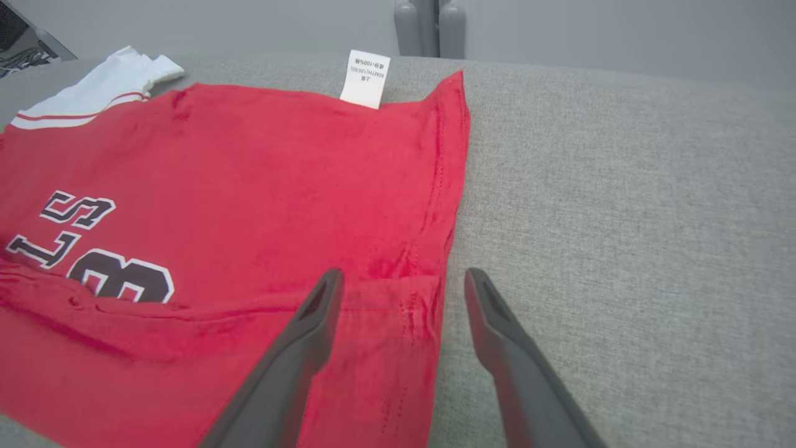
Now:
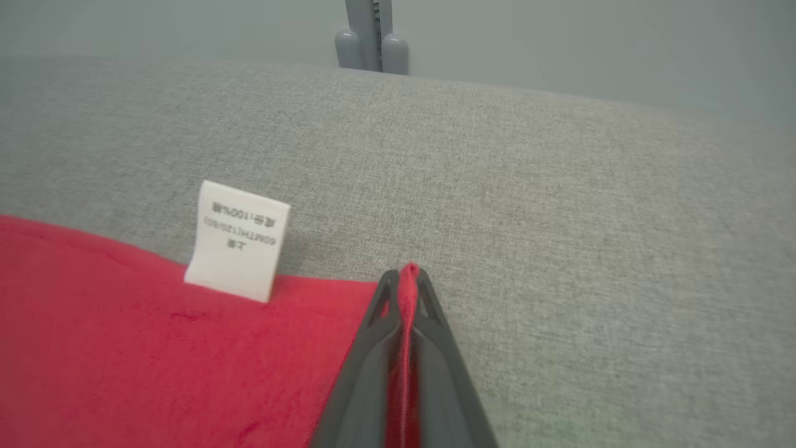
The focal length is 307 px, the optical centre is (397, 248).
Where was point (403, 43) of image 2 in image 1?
[461, 12]
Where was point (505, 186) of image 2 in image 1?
[564, 169]
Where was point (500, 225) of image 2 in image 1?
[559, 201]
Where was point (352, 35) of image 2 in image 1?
[410, 7]
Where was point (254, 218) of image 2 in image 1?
moved
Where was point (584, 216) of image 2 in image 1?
[630, 193]
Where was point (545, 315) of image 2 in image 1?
[591, 268]
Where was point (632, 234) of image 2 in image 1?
[668, 208]
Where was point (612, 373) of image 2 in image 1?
[638, 309]
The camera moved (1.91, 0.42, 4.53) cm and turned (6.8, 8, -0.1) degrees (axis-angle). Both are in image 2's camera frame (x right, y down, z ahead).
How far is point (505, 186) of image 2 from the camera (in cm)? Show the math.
In image 1: (564, 169)
Lens distortion: small
Without the rotation = (564, 169) rotated by (-6.8, -8, 0.1) degrees = (509, 211)
Disparity in y = 211 - 186 = 25 px
Pixels from centre = 211 - 248 = -37 px
Depth = (focal length · move down - pixels from centre · move ahead) / disparity = (307 · 0.42 - (-37) · 4.53) / 25 = (128.94 - (-167.61)) / 25 = 296.55 / 25 = 11.9 cm
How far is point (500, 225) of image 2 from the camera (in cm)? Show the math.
In image 1: (559, 201)
Lens distortion: small
Without the rotation = (559, 201) rotated by (-6.8, -8, 0.1) degrees = (506, 240)
Disparity in y = 240 - 225 = 15 px
Pixels from centre = 240 - 248 = -8 px
Depth = (focal length · move down - pixels from centre · move ahead) / disparity = (307 · 0.42 - (-8) · 4.53) / 15 = (128.94 - (-36.24)) / 15 = 165.18 / 15 = 11.0 cm
